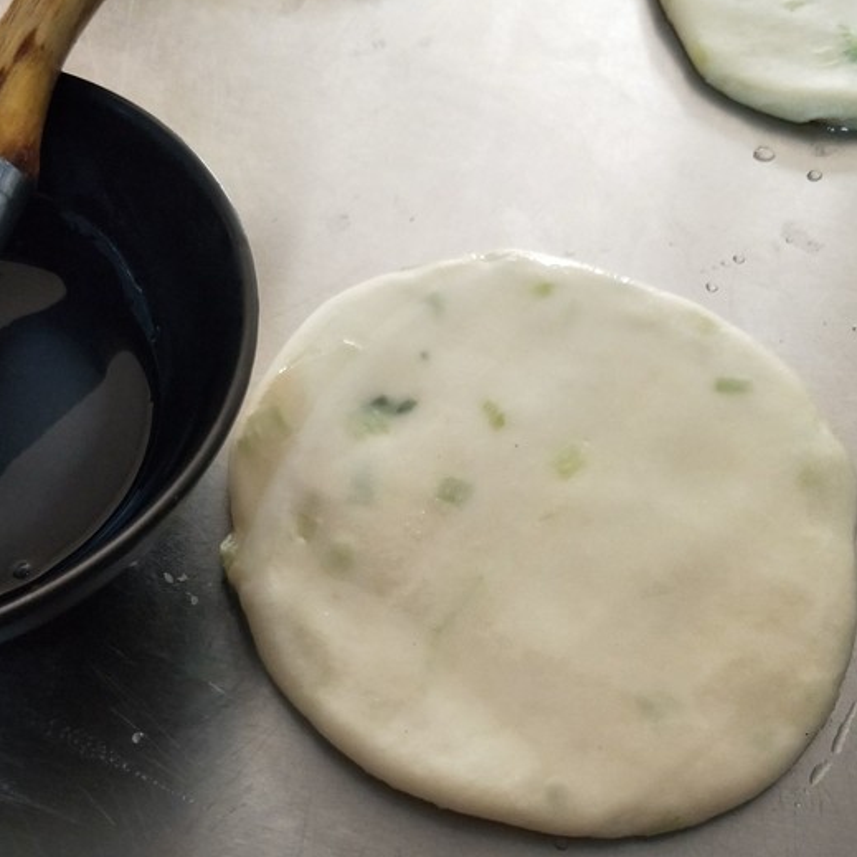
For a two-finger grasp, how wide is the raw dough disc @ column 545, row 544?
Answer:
12.7 cm.
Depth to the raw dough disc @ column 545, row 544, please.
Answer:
36.8 cm.
